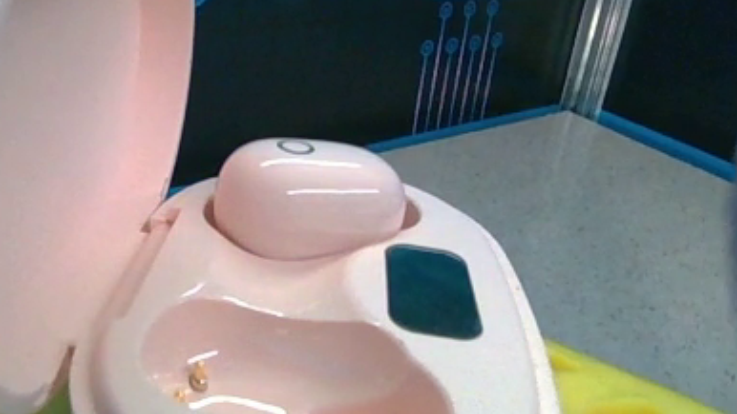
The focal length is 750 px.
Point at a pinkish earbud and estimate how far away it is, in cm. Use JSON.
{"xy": [293, 197], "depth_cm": 8.0}
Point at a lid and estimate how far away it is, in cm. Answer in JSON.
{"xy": [29, 62], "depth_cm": 6.7}
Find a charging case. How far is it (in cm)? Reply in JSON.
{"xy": [348, 405], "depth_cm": 6.3}
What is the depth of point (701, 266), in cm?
59.2
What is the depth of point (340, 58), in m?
0.703
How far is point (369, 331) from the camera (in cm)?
6.5
